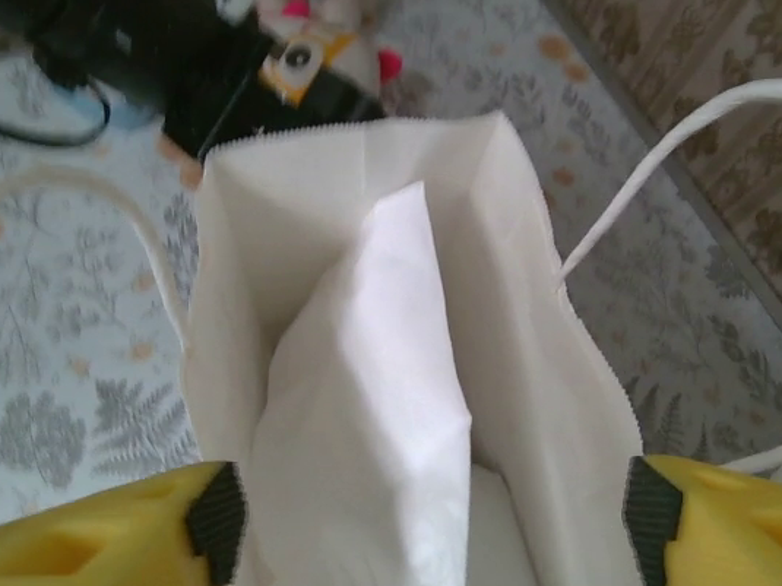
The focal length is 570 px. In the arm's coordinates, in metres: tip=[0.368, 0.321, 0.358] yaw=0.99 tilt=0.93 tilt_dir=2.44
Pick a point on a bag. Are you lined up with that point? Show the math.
Bag: at (284, 202)
Where the gripper would land if lowered vertically: (355, 546)
Gap right in the image: about -0.043 m
Gap up in the image: about 0.119 m
Image right, in the arm's axes = (cos(yaw), sin(yaw)) = (cos(0.99), sin(0.99)) = (0.549, 0.836)
Image up, in the arm's axes = (-sin(yaw), cos(yaw)) = (-0.836, 0.549)
Move = gap right * image right + gap up * image up = -0.043 * (0.549, 0.836) + 0.119 * (-0.836, 0.549) = (-0.123, 0.029) m
Target = tip + move = (0.368, 0.321) + (-0.123, 0.029) = (0.245, 0.350) m
Length of the move = sqrt((-0.123)^2 + 0.029^2) = 0.126 m
Lined up (within 0.02 m)? 0.126 >= 0.02, so no
